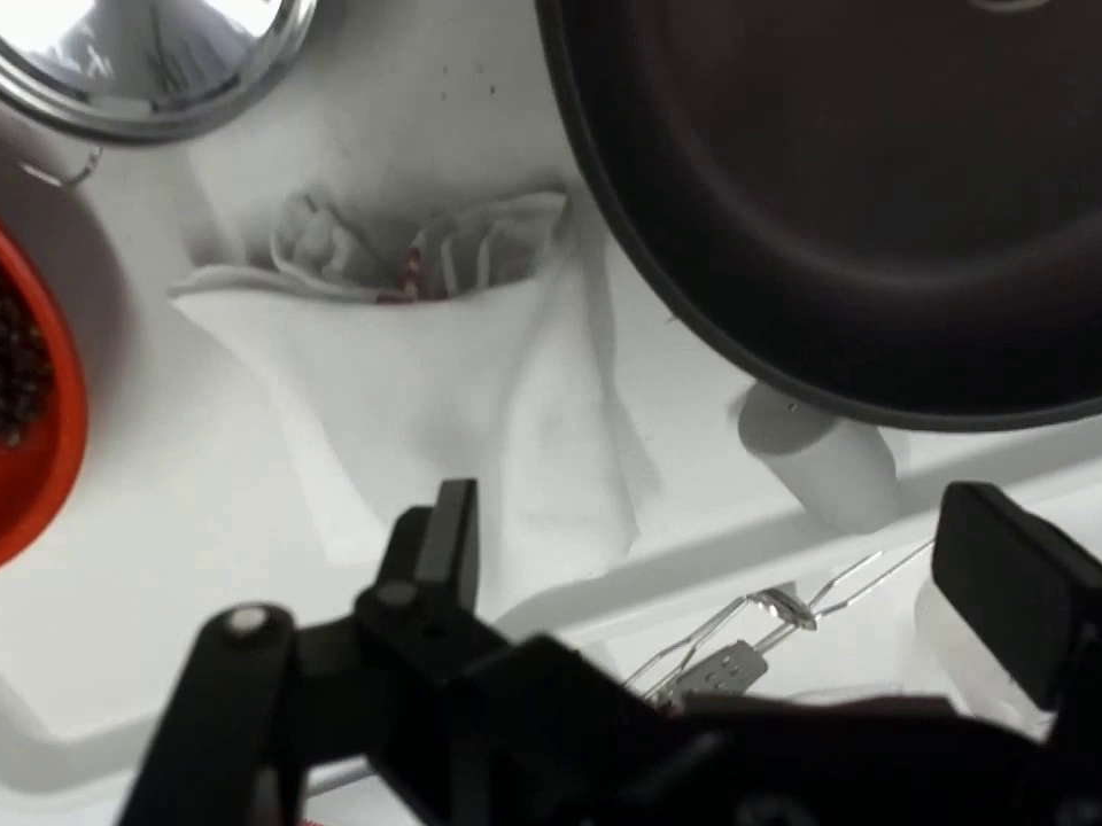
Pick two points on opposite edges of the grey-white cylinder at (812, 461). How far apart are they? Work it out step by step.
True size: about 6.6 cm
Edge pixels: (739, 433), (900, 495)
Size in the image = sqrt((900 - 739)^2 + (495 - 433)^2) = 173 px
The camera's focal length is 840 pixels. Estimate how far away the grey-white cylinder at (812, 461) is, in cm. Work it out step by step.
Distance = focal length * true size / size in the image = 840 * 6.6 / 173 = 32.0 cm
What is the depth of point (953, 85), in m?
0.28
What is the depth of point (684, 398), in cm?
33.0
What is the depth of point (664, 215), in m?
0.26
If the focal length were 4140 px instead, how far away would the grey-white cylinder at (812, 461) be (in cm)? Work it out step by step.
Distance = focal length * true size / size in the image = 4140 * 6.6 / 173 = 157.9 cm
